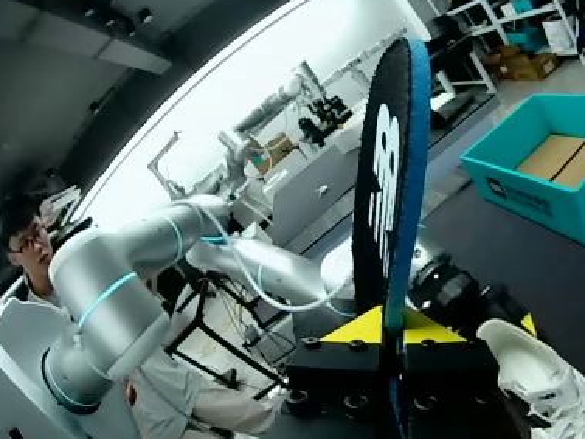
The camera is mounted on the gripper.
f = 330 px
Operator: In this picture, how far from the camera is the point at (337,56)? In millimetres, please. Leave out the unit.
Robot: 4246
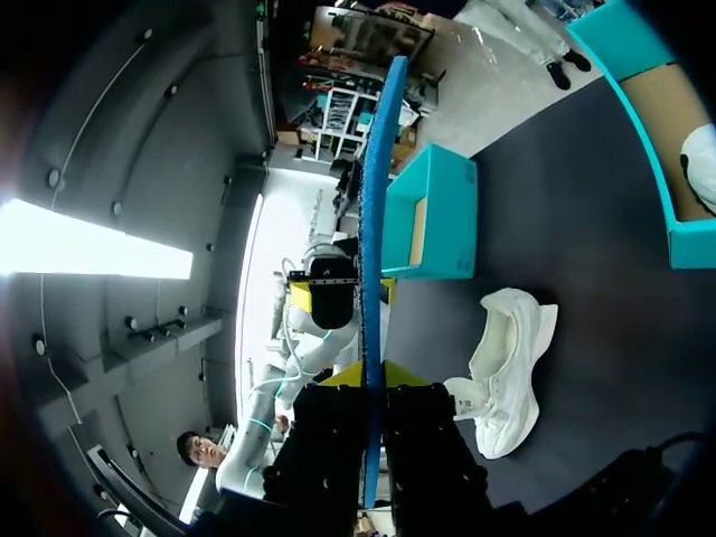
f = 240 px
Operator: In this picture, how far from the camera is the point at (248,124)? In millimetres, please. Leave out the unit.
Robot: 3193
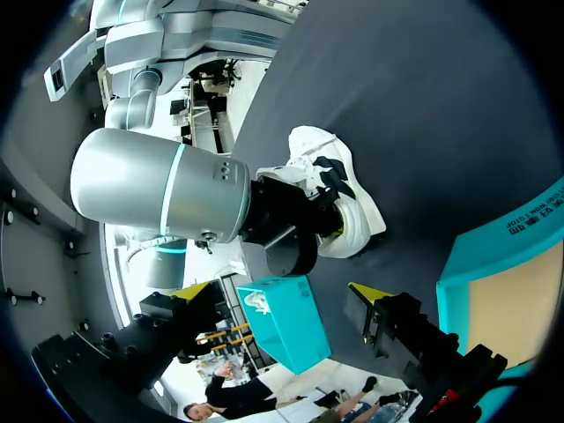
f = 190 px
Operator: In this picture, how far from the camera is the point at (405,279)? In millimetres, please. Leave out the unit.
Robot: 257
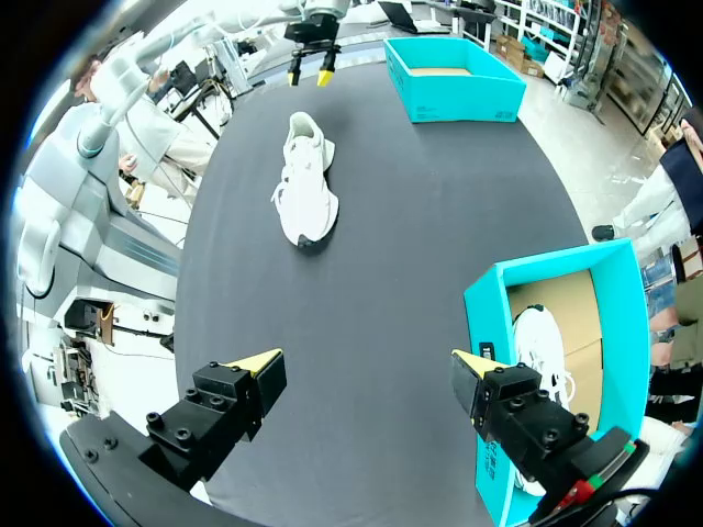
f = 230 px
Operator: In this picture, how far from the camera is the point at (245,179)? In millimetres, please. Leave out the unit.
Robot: 509
